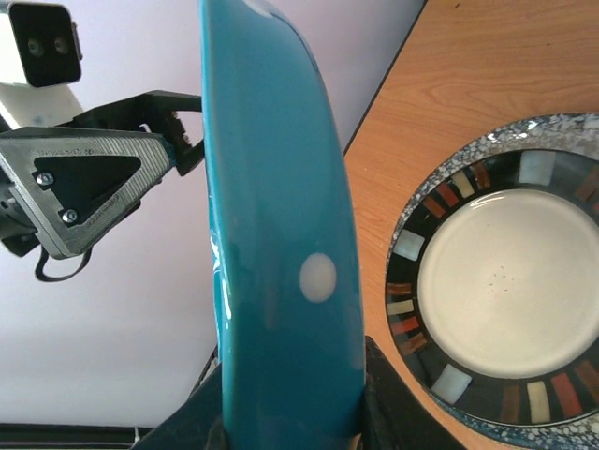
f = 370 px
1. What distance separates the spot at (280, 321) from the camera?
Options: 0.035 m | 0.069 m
0.069 m
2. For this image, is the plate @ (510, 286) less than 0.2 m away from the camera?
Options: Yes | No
No
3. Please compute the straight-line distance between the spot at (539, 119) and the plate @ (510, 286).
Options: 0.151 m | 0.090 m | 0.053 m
0.151 m
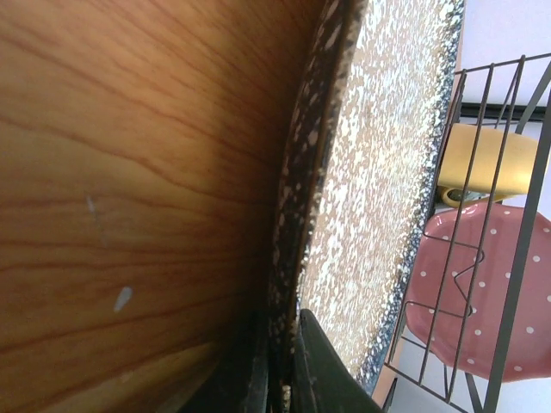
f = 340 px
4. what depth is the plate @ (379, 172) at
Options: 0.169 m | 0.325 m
0.169 m
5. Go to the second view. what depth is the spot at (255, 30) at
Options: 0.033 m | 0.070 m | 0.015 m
0.070 m
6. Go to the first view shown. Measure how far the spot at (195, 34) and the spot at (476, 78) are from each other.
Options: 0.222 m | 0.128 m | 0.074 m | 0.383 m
0.383 m
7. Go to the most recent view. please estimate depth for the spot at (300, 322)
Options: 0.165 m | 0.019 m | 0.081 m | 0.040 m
0.081 m
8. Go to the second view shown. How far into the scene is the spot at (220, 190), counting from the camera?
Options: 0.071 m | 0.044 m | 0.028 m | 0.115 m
0.071 m
